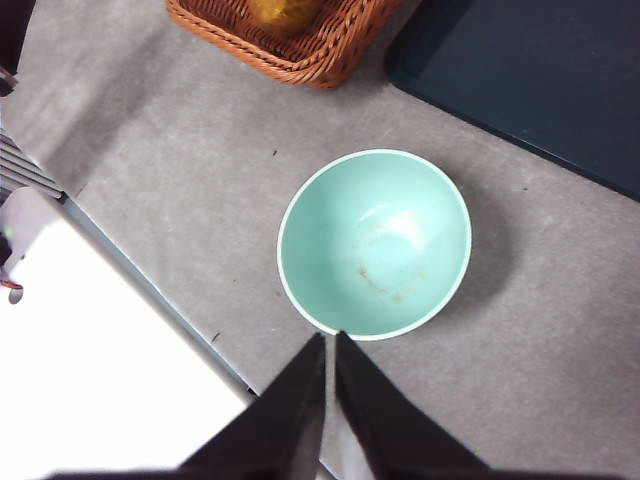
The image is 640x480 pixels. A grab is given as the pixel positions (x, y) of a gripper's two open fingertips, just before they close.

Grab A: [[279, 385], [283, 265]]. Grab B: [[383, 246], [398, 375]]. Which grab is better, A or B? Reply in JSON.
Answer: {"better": "B", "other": "finger_hits_object"}

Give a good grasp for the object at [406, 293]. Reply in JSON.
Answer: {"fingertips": [[298, 323], [377, 254]]}

